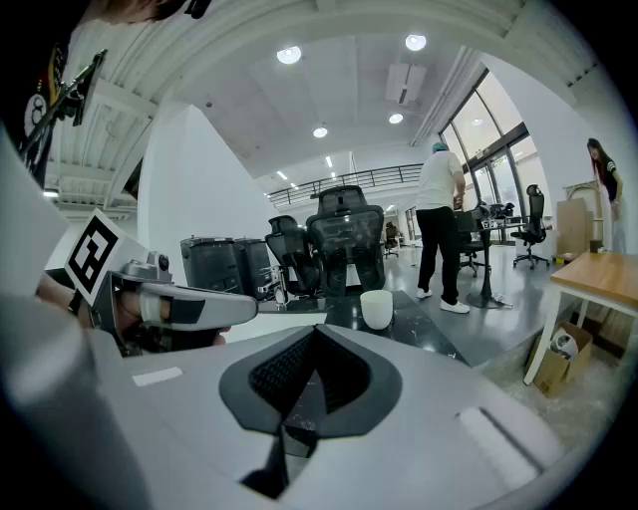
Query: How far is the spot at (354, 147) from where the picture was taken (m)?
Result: 4.78
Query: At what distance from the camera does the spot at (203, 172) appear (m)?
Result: 1.83
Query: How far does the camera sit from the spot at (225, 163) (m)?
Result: 2.39
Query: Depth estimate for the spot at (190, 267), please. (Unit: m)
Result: 1.10
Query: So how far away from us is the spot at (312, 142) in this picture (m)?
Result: 4.63
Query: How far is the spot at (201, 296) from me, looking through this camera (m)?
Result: 0.10
